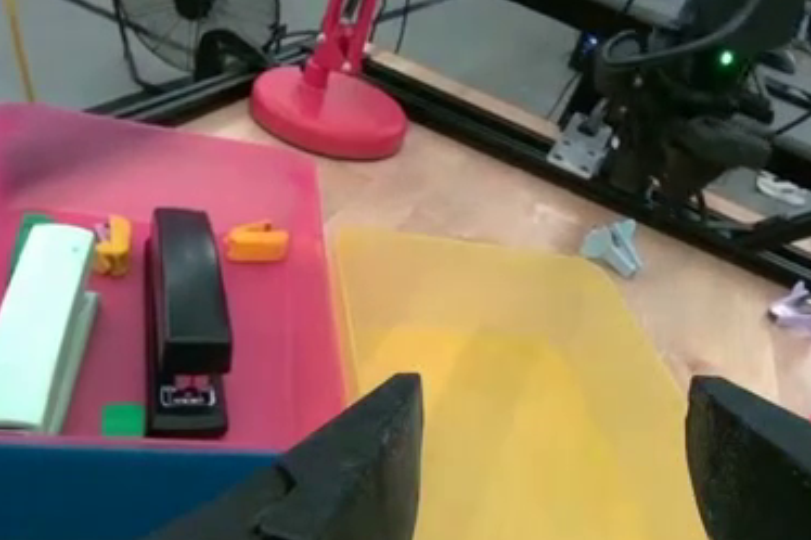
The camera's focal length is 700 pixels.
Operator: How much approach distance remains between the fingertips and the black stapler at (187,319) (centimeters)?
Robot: 20.0 cm
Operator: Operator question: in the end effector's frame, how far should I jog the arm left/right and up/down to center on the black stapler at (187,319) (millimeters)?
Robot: left: 148 mm / down: 75 mm
